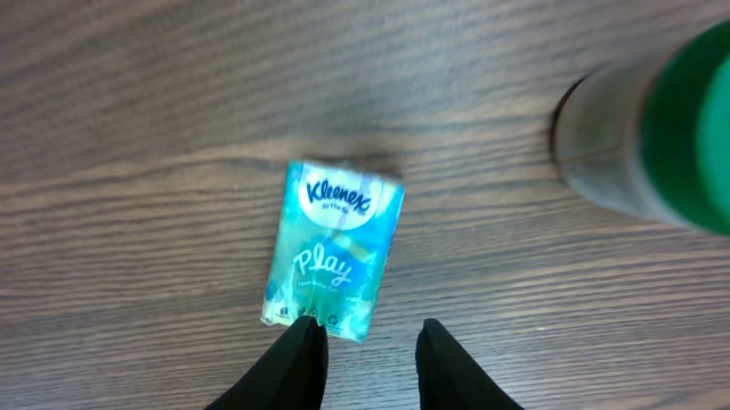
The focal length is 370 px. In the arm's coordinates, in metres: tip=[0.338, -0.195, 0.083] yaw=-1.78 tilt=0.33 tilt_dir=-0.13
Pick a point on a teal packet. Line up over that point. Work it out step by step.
Teal packet: at (340, 208)
Going straight down, the gripper lands at: (368, 264)
Offset right in the image ≈ -0.012 m
Offset up in the image ≈ 0.024 m
Image right, in the arm's axes = (cos(yaw), sin(yaw)) = (cos(-1.78), sin(-1.78)) = (-0.208, -0.978)
Image up, in the arm's axes = (-sin(yaw), cos(yaw)) = (0.978, -0.208)
Move = offset right × image right + offset up × image up = -0.012 × (-0.208, -0.978) + 0.024 × (0.978, -0.208) = (0.026, 0.007) m
New position = tip + move = (0.338, -0.195) + (0.026, 0.007) = (0.364, -0.188) m
Length of the move = √(0.026² + 0.007²) = 0.027 m
Already lined up (within 0.02 m)? 0.027 ≥ 0.02, so no
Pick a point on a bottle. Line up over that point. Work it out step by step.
Bottle: at (642, 131)
Going straight down, the gripper lands at: (368, 264)
Offset right in the image ≈ 0.084 m
Offset up in the image ≈ 0.055 m
Image right, in the arm's axes = (cos(yaw), sin(yaw)) = (cos(-1.78), sin(-1.78)) = (-0.208, -0.978)
Image up, in the arm's axes = (-sin(yaw), cos(yaw)) = (0.978, -0.208)
Move = offset right × image right + offset up × image up = 0.084 × (-0.208, -0.978) + 0.055 × (0.978, -0.208) = (0.036, -0.094) m
New position = tip + move = (0.338, -0.195) + (0.036, -0.094) = (0.374, -0.289) m
Length of the move = √(0.036² + (-0.094)²) = 0.101 m
Already lined up (within 0.02 m)? 0.101 ≥ 0.02, so no
